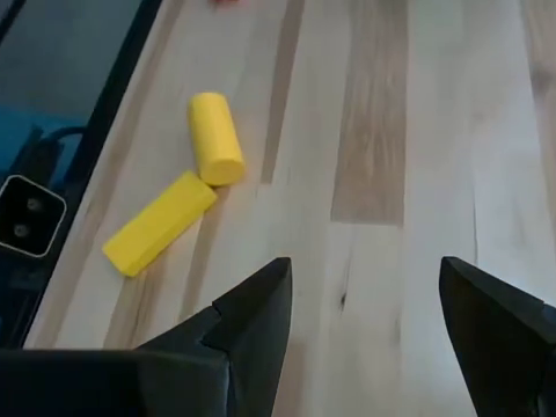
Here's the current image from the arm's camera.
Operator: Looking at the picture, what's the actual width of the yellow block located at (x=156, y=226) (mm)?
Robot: Just about 28 mm.
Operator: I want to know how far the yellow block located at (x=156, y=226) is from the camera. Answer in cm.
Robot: 23.9 cm or so.
